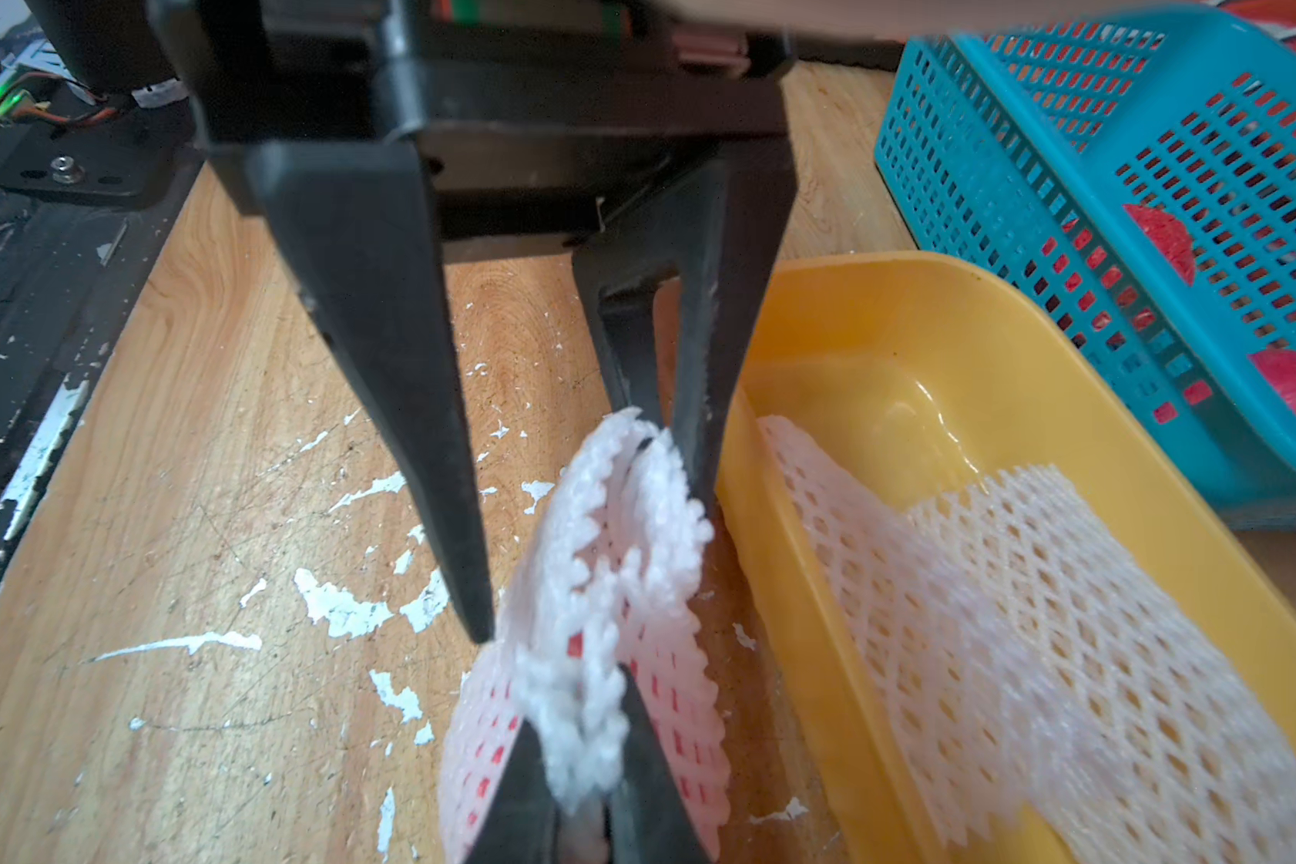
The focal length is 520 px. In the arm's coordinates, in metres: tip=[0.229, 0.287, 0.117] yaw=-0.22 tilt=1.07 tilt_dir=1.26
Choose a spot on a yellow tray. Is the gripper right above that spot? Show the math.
Yellow tray: pixel (933, 380)
Spot straight below the gripper: (589, 695)
Error right in the image ≈ 0.202 m
Error up in the image ≈ 0.155 m
Image right, in the arm's axes = (cos(yaw), sin(yaw)) = (cos(-0.22), sin(-0.22)) = (0.976, -0.218)
Image up, in the arm's axes = (-sin(yaw), cos(yaw)) = (0.218, 0.976)
Move = error right * image right + error up * image up = 0.202 * (0.976, -0.218) + 0.155 * (0.218, 0.976) = (0.231, 0.107) m
Target = tip + move = (0.229, 0.287) + (0.231, 0.107) = (0.460, 0.394) m
Length of the move = sqrt(0.231^2 + 0.107^2) = 0.255 m
Lined up (within 0.02 m)? 0.255 >= 0.02, so no
